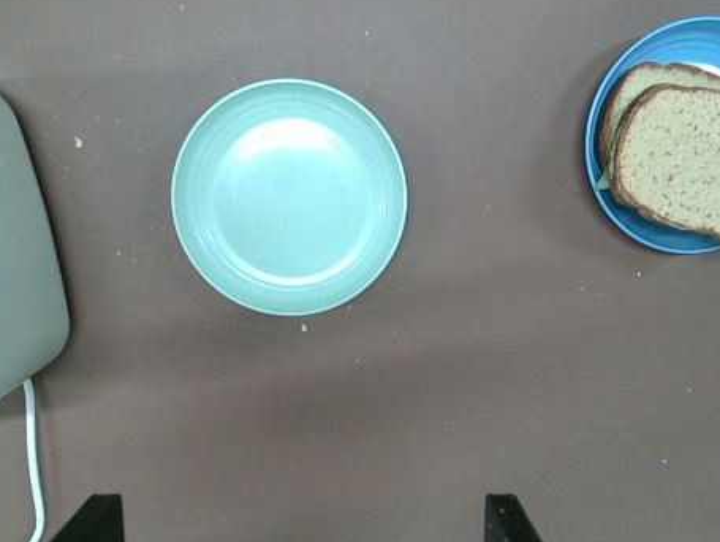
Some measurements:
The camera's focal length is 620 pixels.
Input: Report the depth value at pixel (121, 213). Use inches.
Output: The z-distance from the camera to pixel (121, 213) is 21.0 inches.
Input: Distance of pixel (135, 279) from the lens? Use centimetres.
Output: In this image, the depth of pixel (135, 279) is roughly 54.4 centimetres.
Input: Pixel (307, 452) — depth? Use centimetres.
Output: The depth of pixel (307, 452) is 58.2 centimetres.
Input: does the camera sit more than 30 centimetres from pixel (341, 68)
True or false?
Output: True.
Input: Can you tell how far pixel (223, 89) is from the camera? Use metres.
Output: From where the picture was taken, pixel (223, 89) is about 0.521 metres away.
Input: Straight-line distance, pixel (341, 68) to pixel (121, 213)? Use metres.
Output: Pixel (341, 68) and pixel (121, 213) sit about 0.229 metres from each other.
